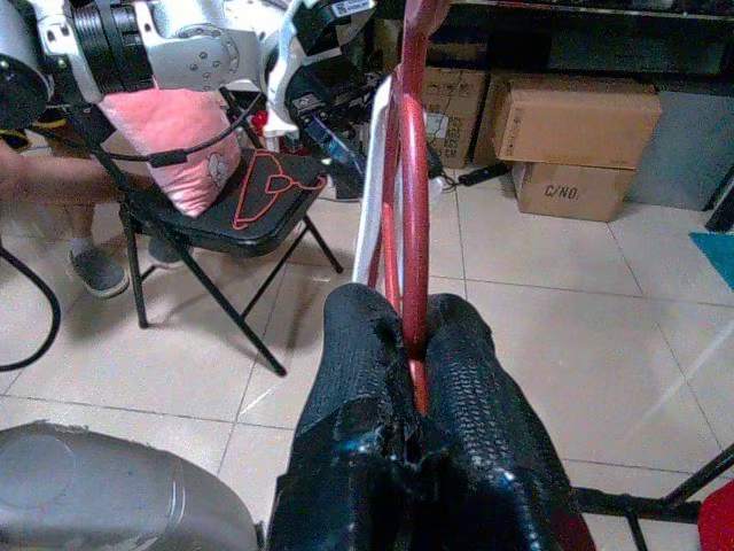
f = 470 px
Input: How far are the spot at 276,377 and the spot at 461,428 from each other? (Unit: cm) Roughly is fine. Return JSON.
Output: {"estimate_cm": 105}
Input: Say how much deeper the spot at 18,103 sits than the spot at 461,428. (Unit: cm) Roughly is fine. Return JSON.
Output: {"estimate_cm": 24}
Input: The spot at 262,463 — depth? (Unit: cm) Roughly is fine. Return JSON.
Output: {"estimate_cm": 94}
